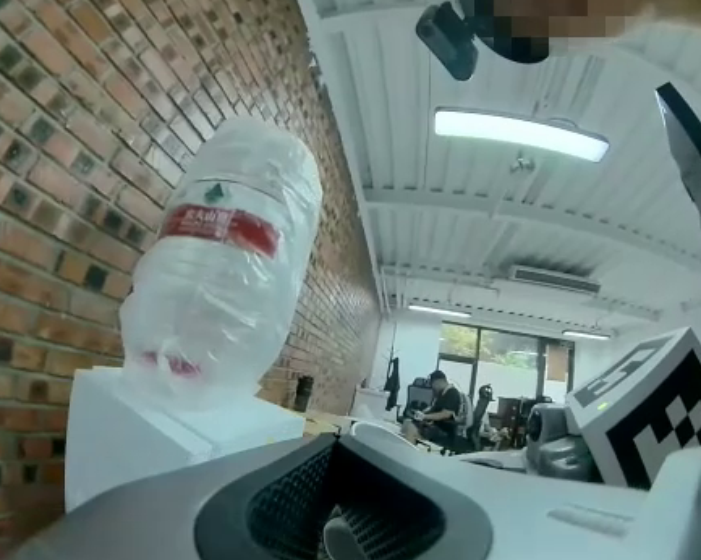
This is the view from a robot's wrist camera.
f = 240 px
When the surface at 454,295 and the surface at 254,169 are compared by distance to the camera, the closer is the surface at 254,169.
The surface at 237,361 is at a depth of 0.28m.
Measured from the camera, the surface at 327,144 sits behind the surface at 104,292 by 1.10m.
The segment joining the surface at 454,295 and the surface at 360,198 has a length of 2.71m.
